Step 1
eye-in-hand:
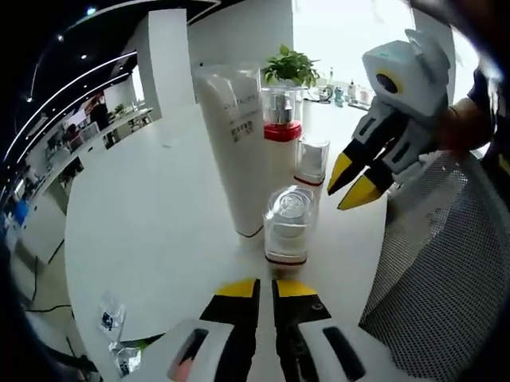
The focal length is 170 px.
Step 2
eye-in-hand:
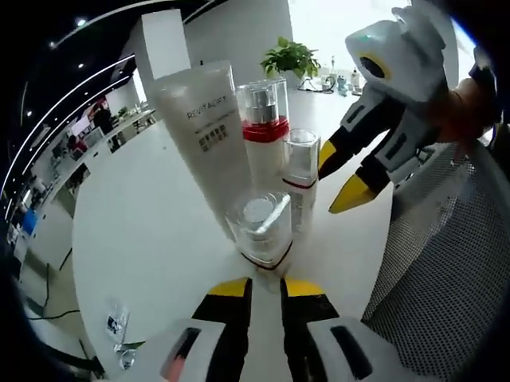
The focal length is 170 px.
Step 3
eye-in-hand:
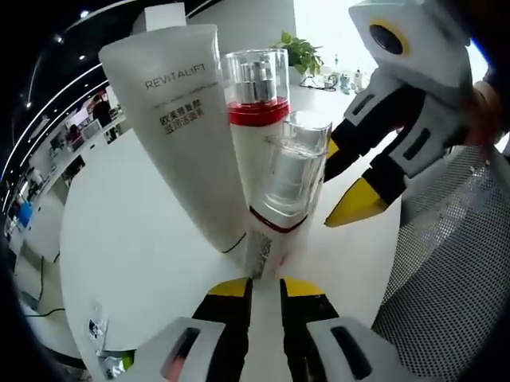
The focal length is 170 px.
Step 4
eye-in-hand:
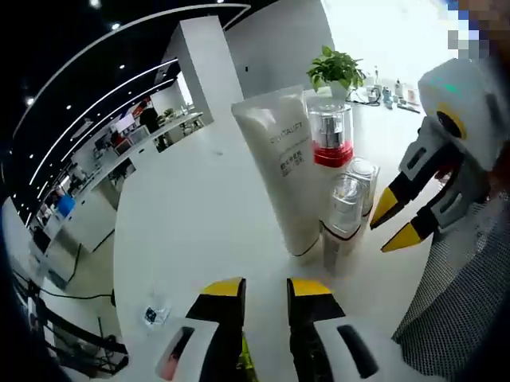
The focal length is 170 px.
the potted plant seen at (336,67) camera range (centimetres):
69
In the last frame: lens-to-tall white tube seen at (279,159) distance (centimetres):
10
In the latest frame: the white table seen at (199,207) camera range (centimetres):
34
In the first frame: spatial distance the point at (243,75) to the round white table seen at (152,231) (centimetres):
25
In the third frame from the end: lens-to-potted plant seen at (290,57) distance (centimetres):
73
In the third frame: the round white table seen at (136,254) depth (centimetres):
17
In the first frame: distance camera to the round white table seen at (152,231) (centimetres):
22
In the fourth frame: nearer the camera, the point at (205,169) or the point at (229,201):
point at (229,201)
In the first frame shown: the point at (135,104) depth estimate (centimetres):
302
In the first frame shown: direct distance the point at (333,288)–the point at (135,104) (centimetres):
535
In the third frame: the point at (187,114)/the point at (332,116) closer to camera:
point at (187,114)
